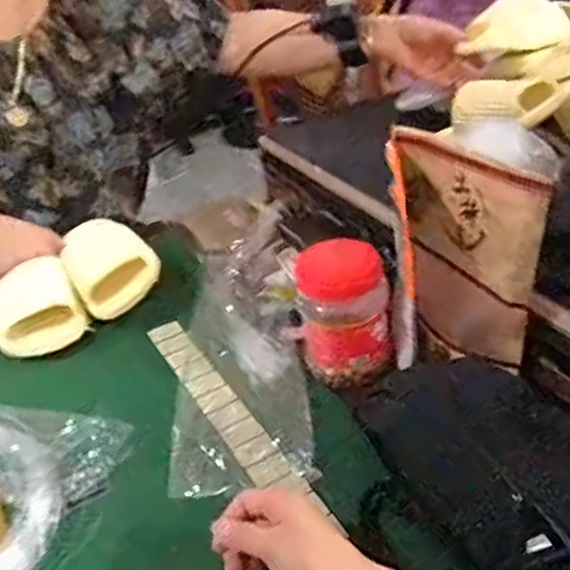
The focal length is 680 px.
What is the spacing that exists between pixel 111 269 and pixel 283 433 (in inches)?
14.20

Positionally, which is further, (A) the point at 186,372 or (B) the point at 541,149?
(A) the point at 186,372

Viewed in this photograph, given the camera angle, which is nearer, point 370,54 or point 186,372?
point 186,372

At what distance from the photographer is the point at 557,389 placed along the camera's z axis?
59.5 centimetres

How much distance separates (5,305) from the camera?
85.9 cm

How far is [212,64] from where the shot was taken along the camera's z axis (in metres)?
1.013

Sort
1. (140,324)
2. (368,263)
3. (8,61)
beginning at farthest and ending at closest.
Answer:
(8,61)
(140,324)
(368,263)

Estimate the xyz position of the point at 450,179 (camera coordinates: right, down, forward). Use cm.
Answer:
(15.2, -9.6, 61.6)

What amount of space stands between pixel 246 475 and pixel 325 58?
2.002 feet

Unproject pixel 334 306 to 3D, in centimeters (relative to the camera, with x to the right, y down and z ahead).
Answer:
(5.1, 2.2, 67.9)

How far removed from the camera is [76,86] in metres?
1.018

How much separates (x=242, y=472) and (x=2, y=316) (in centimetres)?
39.9

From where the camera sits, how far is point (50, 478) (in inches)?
24.99

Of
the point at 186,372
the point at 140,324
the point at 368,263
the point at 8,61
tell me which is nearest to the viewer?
the point at 368,263

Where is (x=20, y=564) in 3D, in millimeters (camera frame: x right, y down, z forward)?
(-216, 232, 577)

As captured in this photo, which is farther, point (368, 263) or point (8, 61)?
point (8, 61)

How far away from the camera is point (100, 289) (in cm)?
87.9

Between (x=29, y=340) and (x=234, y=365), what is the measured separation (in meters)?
0.260

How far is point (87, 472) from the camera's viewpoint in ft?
2.119

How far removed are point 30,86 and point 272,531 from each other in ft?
2.481

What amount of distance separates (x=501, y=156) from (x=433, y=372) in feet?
0.793

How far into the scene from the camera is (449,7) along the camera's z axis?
1181 mm

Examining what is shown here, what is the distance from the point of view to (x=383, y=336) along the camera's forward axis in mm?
681
